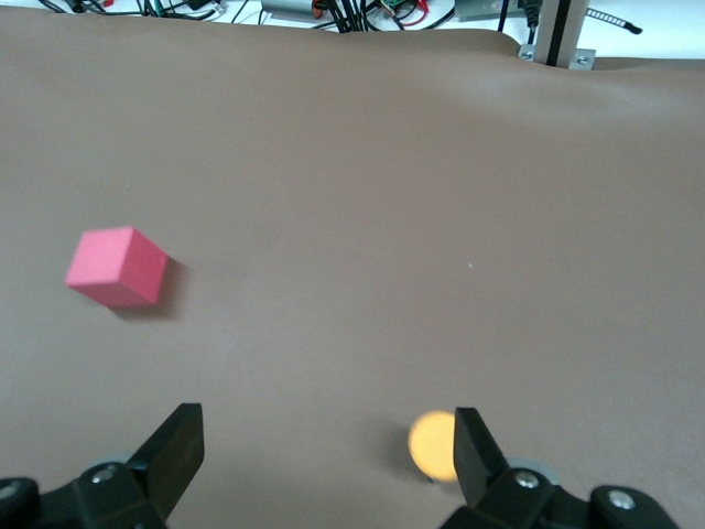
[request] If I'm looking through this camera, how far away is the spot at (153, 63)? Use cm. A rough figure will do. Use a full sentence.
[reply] Seen from the camera, the spot at (153, 63) lies at a depth of 64 cm.
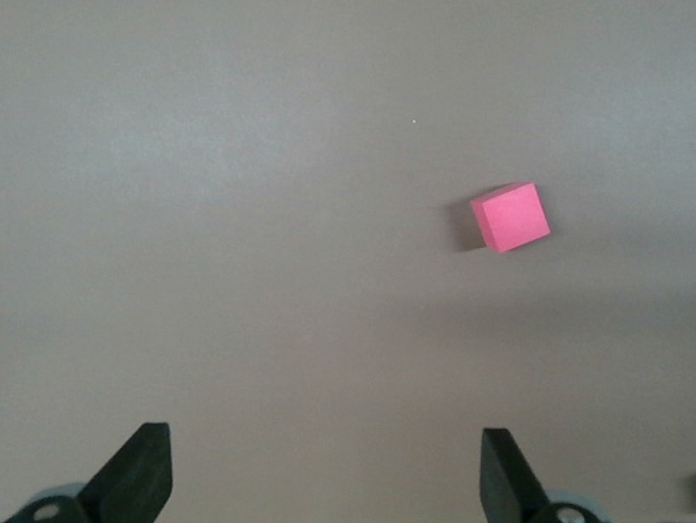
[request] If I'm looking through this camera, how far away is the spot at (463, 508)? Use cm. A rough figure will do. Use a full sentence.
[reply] Seen from the camera, the spot at (463, 508) lies at a depth of 68 cm.
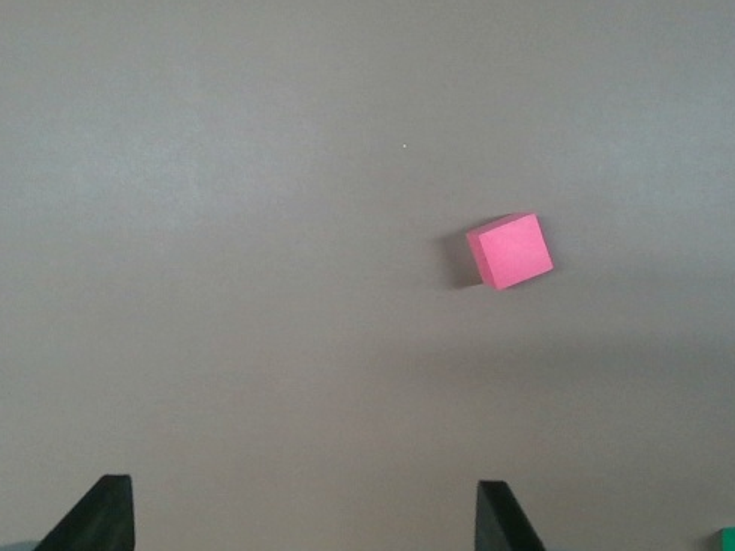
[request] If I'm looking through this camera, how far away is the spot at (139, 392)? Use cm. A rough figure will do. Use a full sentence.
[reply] Seen from the camera, the spot at (139, 392) lies at a depth of 65 cm.
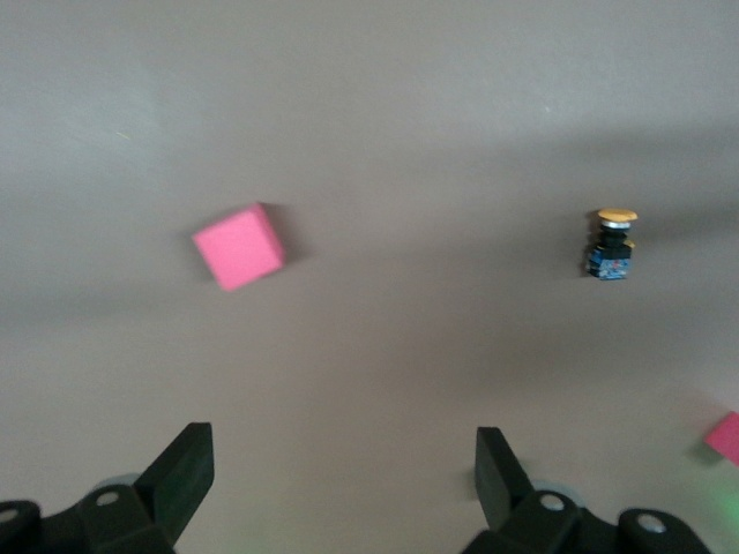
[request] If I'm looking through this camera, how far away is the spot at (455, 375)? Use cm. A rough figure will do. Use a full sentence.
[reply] Seen from the camera, the spot at (455, 375) lies at a depth of 56 cm.
